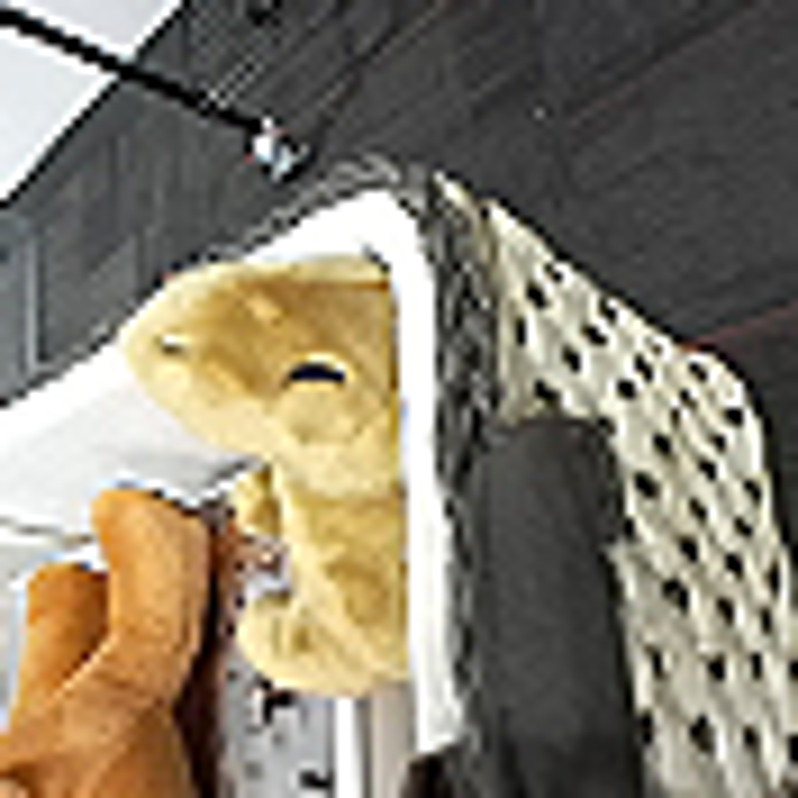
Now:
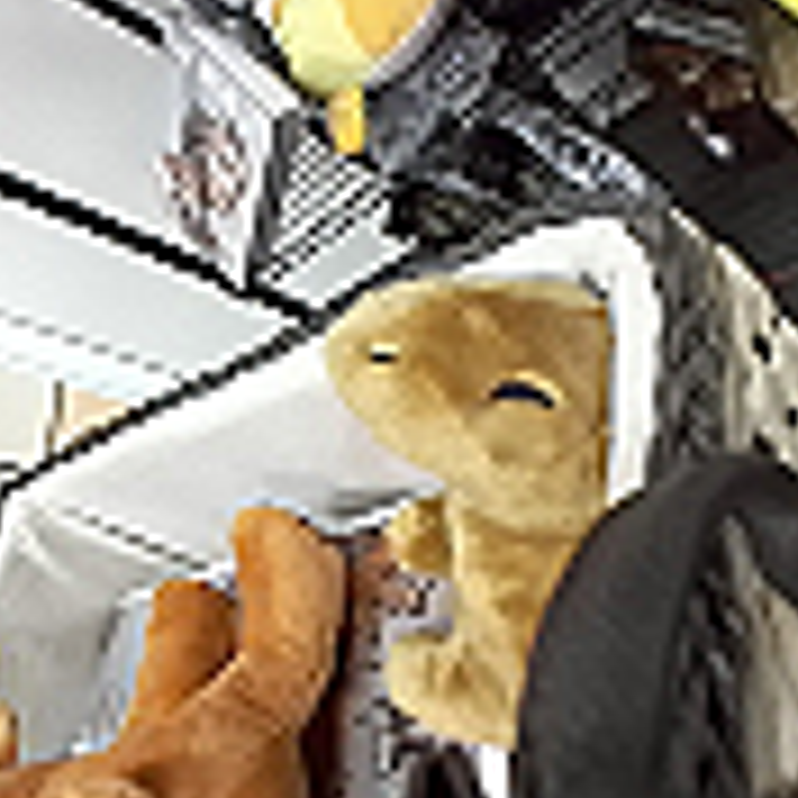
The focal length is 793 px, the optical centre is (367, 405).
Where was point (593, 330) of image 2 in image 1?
moved
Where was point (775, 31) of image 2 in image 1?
out of view
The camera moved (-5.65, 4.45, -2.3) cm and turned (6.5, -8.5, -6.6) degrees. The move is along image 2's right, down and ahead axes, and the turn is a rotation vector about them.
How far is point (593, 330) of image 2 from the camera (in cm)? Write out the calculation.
Same point in image 1: it moved, so can't triangulate
Depth ≈ 15.9 cm
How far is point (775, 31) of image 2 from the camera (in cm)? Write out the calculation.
Same point in image 1: out of view, so can't triangulate
Depth ≈ 86.4 cm
